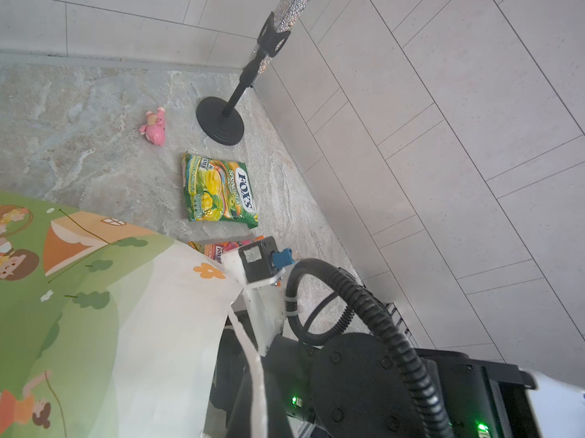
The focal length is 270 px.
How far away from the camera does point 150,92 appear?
1.684ft

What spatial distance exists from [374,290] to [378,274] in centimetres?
5.1

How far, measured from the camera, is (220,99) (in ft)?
2.03

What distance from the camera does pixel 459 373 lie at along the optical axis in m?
0.17

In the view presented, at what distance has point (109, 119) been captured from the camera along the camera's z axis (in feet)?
1.41

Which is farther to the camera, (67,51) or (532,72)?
(532,72)

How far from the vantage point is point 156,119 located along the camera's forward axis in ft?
1.51

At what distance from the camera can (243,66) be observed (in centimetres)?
77.6

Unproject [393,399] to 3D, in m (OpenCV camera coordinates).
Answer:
(0.056, 0.096, 0.154)

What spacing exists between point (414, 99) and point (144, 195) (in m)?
0.57

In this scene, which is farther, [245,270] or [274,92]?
[274,92]

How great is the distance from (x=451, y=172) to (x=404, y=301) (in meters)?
0.33

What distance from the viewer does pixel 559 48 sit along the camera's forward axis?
19.09 inches

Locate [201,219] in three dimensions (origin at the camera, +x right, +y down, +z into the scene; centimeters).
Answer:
(-17.0, 0.3, 46.8)

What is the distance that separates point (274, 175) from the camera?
66.1cm

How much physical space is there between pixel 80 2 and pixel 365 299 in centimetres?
59.3

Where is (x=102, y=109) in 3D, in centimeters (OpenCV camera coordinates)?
(-33.4, -17.9, 42.9)

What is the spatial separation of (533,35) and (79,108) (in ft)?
2.44

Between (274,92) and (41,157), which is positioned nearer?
(41,157)

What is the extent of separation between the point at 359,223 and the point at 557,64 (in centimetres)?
42.6

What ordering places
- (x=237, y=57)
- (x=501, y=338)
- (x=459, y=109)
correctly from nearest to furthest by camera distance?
(x=459, y=109) → (x=501, y=338) → (x=237, y=57)

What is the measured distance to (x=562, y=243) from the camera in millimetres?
545

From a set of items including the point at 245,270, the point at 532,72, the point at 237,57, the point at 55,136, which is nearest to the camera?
the point at 245,270
